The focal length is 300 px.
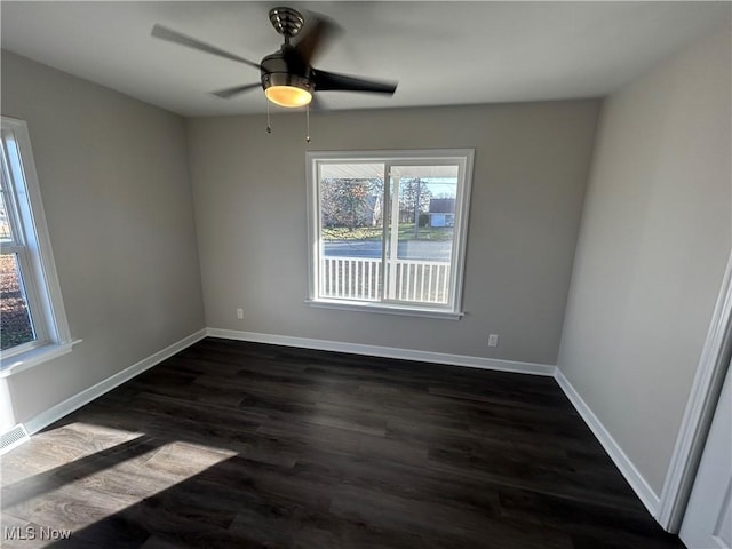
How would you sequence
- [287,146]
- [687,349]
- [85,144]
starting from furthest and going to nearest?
[287,146] > [85,144] > [687,349]

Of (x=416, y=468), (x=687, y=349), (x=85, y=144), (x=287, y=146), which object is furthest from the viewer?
(x=287, y=146)

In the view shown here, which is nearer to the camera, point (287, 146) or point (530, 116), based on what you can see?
point (530, 116)

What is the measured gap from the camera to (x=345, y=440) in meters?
2.05

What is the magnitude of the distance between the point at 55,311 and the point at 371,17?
276 centimetres

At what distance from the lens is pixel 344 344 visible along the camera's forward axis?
330 cm

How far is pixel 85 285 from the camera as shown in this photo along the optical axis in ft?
7.57

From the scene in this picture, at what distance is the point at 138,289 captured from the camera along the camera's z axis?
9.05ft

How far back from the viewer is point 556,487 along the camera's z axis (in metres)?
1.72

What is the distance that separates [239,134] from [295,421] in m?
2.72

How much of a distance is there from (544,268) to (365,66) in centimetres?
216

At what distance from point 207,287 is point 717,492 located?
4.09 m

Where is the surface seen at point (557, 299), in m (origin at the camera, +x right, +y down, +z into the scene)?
(1.72, 0.22, 2.71)

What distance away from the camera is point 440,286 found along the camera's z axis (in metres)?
3.05

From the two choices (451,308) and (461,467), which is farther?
(451,308)

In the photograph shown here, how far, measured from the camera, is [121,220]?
2.55 m

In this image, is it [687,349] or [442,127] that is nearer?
[687,349]

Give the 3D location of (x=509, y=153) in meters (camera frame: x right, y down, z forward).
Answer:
(1.21, -1.02, 2.55)

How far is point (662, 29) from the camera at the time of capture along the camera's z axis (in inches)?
56.6

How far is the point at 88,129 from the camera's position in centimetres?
224

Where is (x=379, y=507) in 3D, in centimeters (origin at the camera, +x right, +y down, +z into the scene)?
(7, 122, 159)

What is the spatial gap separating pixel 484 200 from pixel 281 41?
191cm

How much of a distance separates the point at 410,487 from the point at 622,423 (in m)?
1.38
